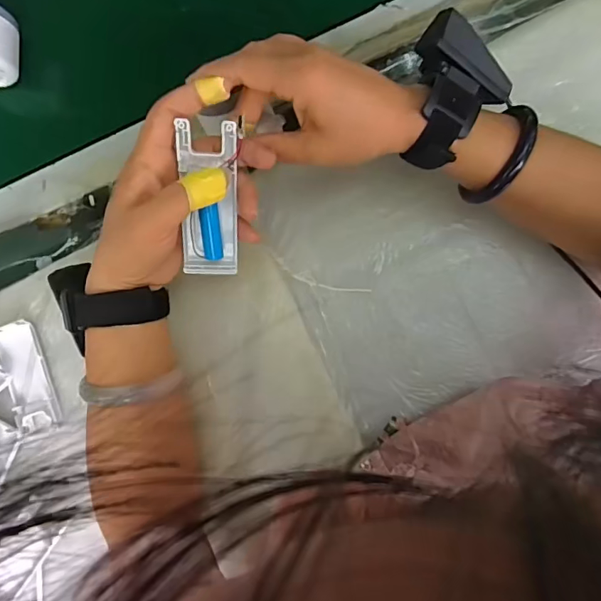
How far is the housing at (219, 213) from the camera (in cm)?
31.4
